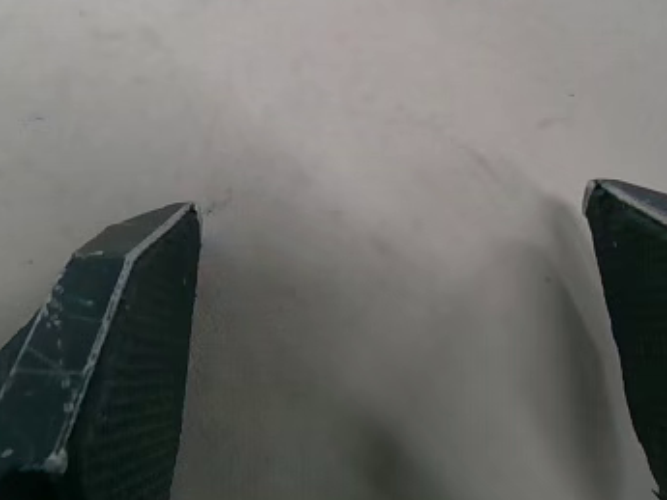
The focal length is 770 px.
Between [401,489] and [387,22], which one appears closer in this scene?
[401,489]

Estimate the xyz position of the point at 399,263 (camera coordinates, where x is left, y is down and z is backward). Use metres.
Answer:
(-0.009, 0.002, -0.109)

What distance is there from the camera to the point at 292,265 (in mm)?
109

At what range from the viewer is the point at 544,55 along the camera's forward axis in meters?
0.127

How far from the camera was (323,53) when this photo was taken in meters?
0.127

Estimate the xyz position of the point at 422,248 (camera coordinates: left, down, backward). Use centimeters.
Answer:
(-1.3, 0.0, -11.0)

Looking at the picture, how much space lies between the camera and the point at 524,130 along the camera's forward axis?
120 mm

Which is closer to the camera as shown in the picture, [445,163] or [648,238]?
[648,238]

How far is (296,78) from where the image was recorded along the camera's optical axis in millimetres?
124

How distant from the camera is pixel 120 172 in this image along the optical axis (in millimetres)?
116

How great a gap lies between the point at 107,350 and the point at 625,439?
0.213ft

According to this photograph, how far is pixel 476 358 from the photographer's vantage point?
102mm

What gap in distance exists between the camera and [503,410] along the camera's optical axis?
0.098 metres

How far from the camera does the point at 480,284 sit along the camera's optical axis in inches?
4.22

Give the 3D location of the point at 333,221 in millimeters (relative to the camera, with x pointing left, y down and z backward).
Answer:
(0, -4, -112)

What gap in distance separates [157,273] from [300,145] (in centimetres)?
4.3

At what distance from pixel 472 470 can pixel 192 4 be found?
89mm

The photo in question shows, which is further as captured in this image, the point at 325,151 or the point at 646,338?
the point at 325,151

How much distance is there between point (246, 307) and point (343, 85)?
0.136ft

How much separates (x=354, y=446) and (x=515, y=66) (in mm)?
68
